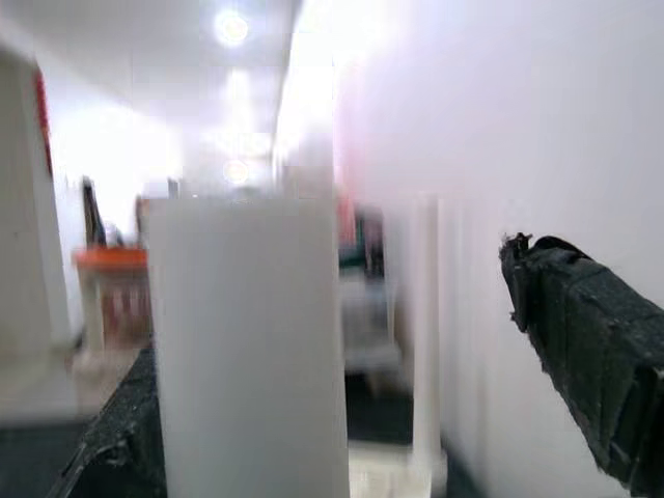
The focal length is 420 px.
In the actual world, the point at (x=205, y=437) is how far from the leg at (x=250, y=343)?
16 mm
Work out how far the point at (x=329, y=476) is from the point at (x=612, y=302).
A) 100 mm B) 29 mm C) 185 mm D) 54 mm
D
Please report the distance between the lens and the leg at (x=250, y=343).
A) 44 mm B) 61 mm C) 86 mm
B
